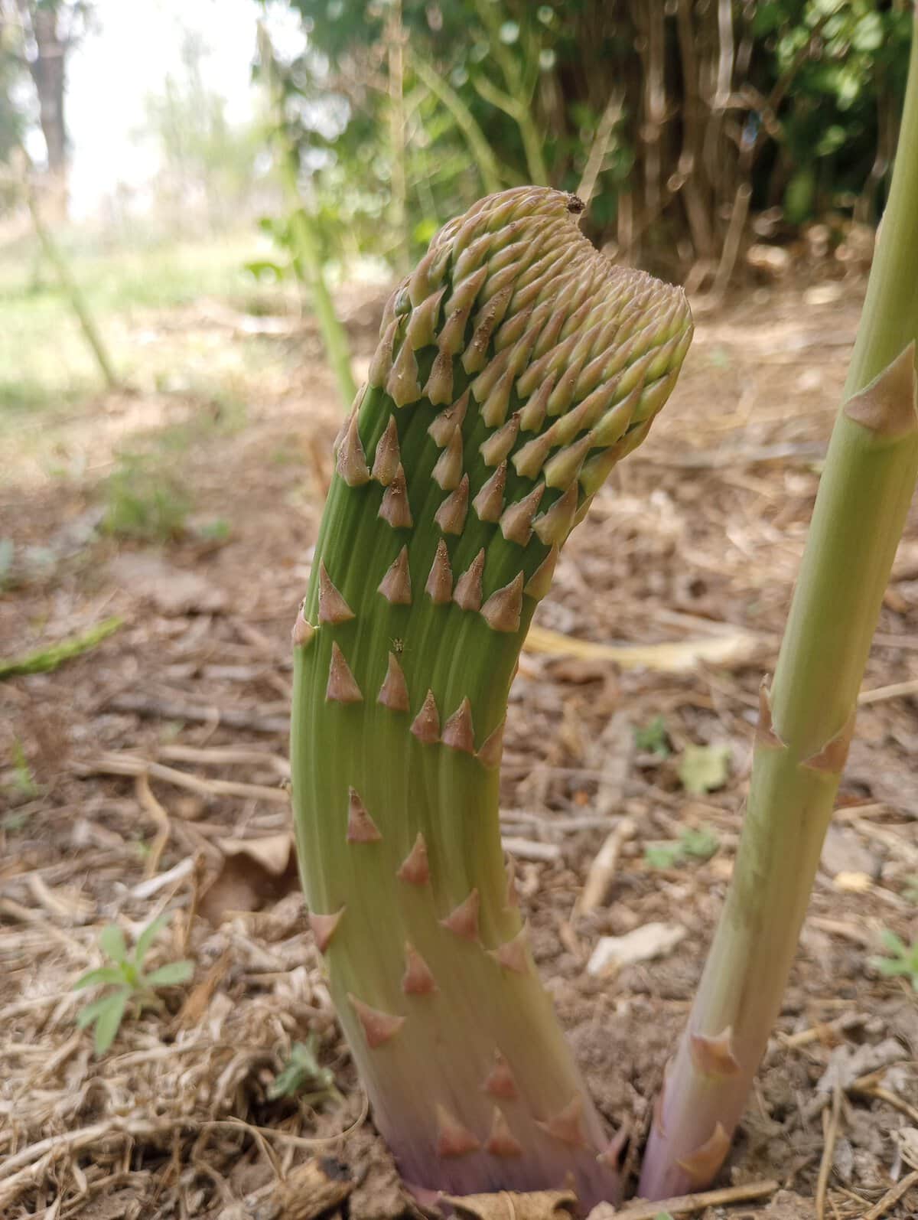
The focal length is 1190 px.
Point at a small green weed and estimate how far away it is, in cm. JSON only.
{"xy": [125, 981], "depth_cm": 26.0}
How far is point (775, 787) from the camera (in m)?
0.188
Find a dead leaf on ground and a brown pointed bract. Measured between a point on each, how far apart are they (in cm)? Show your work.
Dead leaf on ground: pixel (650, 653), depth ≈ 43.7 cm
Brown pointed bract: pixel (353, 458), depth ≈ 17.0 cm
Offset in the image plane ≈ 9.3 cm
Depth offset = 43.7 - 17.0 = 26.7 cm
Distance = sqrt(offset in the image plane^2 + depth offset^2) = sqrt(9.3^2 + 26.7^2) = 28.3 cm
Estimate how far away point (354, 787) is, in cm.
18.6
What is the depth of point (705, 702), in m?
0.400
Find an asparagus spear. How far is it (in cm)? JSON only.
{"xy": [445, 663], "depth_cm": 17.7}
